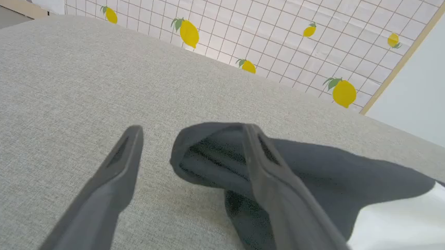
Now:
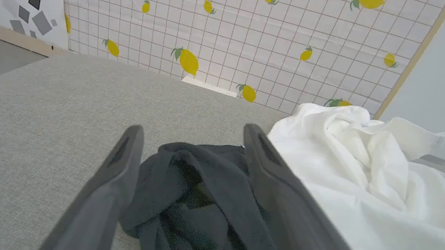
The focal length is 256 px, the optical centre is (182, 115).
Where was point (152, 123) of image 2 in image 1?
[151, 84]
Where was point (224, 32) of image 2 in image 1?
[227, 4]
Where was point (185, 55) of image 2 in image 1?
[186, 26]
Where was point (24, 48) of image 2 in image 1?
[18, 13]
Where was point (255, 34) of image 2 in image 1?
[259, 7]
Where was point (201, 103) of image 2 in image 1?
[201, 68]
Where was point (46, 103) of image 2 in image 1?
[42, 58]
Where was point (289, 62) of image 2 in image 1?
[292, 38]
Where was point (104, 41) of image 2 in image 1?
[102, 8]
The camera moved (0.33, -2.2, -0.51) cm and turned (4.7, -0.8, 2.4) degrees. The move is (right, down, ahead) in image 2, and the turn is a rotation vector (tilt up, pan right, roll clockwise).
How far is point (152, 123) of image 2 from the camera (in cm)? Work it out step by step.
Match in image 1: (151, 84)
Lens distortion: small
With the camera's turn undone = (151, 84) rotated by (-4.7, 0.8, -2.4) degrees = (154, 106)
Parallax in y = 106 - 123 = -17 px
Pixels from centre = 106 - 115 = -9 px
Depth = (focal length * move down - pixels from centre * move ahead) / parallax = (256 * (-2.2) - (-9) * (-0.51)) / (-17) = (-563.2 - 4.59) / (-17) = -567.79 / (-17) = 33.4 cm
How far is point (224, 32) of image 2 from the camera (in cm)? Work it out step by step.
Match in image 1: (227, 4)
Lens distortion: small
With the camera's turn undone = (227, 4) rotated by (-4.7, 0.8, -2.4) degrees = (225, 26)
Parallax in y = 26 - 32 = -6 px, too small to triangulate
Depth ≈ 86.0 cm
